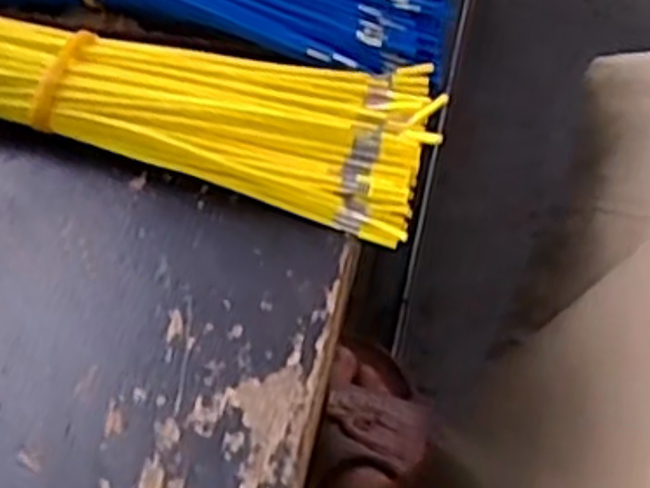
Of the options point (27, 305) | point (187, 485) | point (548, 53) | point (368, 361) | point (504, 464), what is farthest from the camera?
point (548, 53)

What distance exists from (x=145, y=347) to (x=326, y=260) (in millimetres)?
75

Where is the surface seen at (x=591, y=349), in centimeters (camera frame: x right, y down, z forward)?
(12.1, 4.8, 46.6)

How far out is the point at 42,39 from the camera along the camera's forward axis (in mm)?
421

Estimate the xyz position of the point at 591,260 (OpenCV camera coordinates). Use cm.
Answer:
(13.4, 0.8, 51.3)

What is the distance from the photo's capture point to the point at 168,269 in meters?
0.381

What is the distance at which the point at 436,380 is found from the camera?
97.1cm

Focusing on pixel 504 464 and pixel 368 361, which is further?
pixel 368 361

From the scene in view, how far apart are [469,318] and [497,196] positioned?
15.9 cm

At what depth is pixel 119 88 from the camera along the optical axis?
405 mm

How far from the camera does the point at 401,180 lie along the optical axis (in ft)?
1.257

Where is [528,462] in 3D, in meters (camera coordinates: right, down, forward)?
(0.092, 0.099, 0.465)

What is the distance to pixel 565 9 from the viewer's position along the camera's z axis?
1.233m

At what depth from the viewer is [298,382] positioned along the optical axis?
1.145ft

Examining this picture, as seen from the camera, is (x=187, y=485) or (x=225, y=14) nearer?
(x=187, y=485)

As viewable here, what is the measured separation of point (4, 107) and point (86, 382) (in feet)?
0.430

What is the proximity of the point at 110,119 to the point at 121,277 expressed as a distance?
0.067m

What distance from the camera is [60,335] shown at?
370 millimetres

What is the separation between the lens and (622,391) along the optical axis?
1.452 ft

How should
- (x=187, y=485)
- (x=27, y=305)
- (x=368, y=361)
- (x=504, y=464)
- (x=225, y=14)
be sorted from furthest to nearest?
1. (x=368, y=361)
2. (x=504, y=464)
3. (x=225, y=14)
4. (x=27, y=305)
5. (x=187, y=485)

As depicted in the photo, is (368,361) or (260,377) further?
(368,361)

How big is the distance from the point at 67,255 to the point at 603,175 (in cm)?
28.6

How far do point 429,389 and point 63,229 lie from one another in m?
0.624
